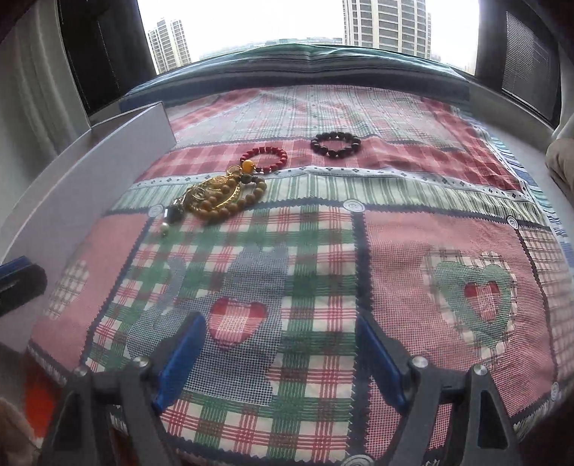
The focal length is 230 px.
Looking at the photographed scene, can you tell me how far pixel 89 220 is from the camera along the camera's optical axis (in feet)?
0.843

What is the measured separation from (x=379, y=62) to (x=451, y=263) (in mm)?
606

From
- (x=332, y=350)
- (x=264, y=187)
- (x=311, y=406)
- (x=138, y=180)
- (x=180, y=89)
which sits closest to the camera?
(x=311, y=406)

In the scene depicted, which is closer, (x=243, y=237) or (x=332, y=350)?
(x=332, y=350)

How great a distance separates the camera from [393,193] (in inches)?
9.72

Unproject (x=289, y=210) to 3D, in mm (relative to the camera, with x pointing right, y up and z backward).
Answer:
(3, 23, -237)

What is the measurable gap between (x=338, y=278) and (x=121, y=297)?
21.2 cm

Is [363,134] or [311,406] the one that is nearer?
[311,406]

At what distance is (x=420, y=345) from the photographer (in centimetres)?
13.5

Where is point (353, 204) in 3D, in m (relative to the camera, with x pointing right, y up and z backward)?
(0.071, 0.031, -0.240)

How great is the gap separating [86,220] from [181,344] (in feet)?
1.036

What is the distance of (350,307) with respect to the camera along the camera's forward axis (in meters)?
0.165

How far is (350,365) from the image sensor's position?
0.137m

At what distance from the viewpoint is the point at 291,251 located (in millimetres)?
205

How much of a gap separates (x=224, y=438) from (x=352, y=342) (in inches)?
4.48

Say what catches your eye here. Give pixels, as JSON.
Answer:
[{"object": "white box", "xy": [75, 193]}, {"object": "dark bead bracelet", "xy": [335, 143]}, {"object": "red bead bracelet", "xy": [264, 159]}, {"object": "window ledge", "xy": [322, 62]}]

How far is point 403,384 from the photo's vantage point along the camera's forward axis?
0.060 m

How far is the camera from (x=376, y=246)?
196 millimetres
